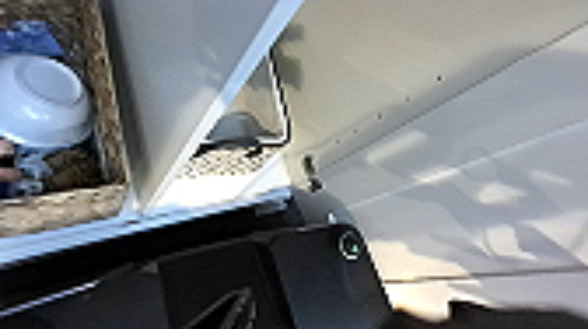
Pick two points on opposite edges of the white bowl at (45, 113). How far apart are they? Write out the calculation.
True span ≈ 15.6 cm
Opposite edges: (45, 57), (45, 148)
Apparent span = 148 − 57 = 91 px
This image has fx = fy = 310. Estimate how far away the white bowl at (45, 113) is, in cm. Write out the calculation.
Distance = focal length × true span / apparent span = 310 × 15.6 / 91 = 53.1 cm
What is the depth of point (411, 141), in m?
0.572
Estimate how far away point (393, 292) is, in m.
0.717
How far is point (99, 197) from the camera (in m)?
0.469
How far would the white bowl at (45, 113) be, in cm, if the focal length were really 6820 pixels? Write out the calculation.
Distance = focal length × true span / apparent span = 6820 × 15.6 / 91 = 1169.1 cm
